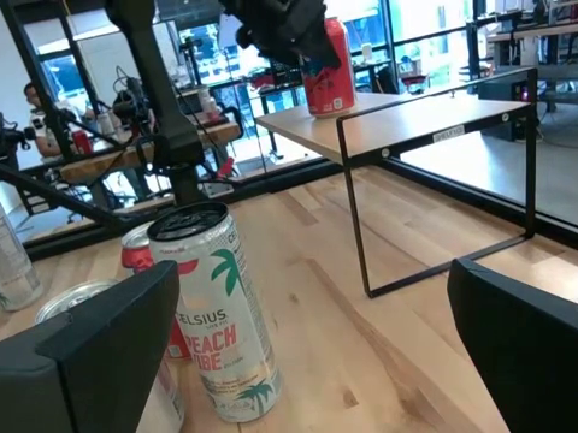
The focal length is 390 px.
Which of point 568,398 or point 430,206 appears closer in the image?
point 568,398

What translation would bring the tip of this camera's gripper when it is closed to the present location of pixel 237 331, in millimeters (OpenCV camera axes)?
(-43, 58, 149)

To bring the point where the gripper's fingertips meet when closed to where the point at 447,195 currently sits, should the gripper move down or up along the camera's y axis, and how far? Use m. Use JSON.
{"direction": "up", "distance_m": 0.050}

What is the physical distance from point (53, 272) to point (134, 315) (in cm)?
66.6

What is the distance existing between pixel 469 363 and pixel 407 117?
0.814 ft

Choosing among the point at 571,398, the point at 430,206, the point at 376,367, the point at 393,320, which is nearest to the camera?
the point at 571,398

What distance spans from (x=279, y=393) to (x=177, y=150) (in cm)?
49.4

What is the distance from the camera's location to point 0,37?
3.057m

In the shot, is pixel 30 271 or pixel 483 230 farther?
pixel 30 271

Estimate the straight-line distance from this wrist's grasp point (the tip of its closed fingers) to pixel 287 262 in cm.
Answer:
38.6

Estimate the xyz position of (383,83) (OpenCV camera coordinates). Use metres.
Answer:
(0.767, -1.082, 3.173)

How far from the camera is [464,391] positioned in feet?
0.893

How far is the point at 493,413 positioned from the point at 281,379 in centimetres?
15.0

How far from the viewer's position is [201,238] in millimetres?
229

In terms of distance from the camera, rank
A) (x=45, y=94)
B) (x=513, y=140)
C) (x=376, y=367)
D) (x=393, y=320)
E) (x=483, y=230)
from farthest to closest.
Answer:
(x=513, y=140), (x=45, y=94), (x=483, y=230), (x=393, y=320), (x=376, y=367)

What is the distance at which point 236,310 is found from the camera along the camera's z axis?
253 millimetres

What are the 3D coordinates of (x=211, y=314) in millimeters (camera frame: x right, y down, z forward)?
(-49, 62, 245)

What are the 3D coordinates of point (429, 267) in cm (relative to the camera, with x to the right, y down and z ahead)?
(15.0, 5.5, 41.9)

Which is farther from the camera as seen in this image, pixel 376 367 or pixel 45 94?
pixel 45 94

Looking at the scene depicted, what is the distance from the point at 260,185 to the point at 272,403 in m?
0.510

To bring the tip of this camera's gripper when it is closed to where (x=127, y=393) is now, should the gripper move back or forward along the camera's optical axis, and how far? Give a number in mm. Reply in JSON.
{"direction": "back", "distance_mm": 34}

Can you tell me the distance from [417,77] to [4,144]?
2875 millimetres

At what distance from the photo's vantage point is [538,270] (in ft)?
1.233

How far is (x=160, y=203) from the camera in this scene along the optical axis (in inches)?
31.87

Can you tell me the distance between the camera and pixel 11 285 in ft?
1.773

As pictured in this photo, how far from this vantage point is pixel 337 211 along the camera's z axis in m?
0.614

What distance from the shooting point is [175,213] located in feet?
0.841
